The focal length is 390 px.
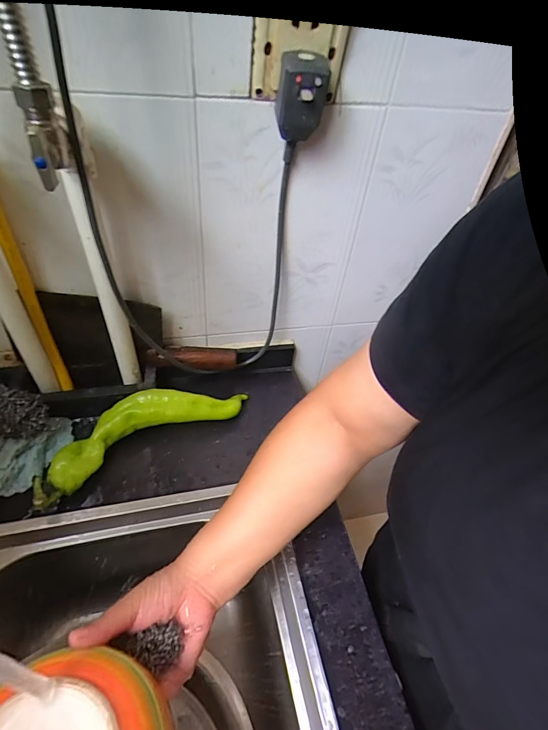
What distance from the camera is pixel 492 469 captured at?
0.727 ft

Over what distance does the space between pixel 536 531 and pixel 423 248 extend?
17.03 inches

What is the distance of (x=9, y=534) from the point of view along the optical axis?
42.3 centimetres

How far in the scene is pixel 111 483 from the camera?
482 mm

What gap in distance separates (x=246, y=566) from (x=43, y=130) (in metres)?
0.374

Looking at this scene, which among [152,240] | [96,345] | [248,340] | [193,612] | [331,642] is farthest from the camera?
[248,340]

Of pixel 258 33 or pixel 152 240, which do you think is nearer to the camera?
pixel 258 33

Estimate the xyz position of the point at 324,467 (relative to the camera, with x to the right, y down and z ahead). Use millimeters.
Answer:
(48, 97, 365)

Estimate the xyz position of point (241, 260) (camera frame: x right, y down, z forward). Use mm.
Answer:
(-42, -133, 493)

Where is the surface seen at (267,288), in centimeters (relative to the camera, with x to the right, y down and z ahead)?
(-0.9, -10.7, 53.7)

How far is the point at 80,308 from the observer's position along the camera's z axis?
1.590 feet

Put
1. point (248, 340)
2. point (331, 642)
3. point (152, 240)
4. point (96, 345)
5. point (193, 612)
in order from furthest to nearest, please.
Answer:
point (248, 340) > point (96, 345) > point (152, 240) > point (331, 642) > point (193, 612)

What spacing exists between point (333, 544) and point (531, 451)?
30.2 centimetres

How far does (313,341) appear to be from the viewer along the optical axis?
63.2 centimetres

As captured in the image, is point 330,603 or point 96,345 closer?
point 330,603

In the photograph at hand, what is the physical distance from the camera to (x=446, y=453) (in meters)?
0.246

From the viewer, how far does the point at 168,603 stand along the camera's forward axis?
0.322 m

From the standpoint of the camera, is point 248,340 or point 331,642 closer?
point 331,642

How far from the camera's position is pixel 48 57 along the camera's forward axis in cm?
25.8

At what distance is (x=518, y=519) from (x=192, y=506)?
0.355 meters

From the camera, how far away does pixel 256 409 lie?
57.5 centimetres

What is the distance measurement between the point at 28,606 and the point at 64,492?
167mm

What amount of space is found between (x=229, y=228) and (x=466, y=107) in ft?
0.969
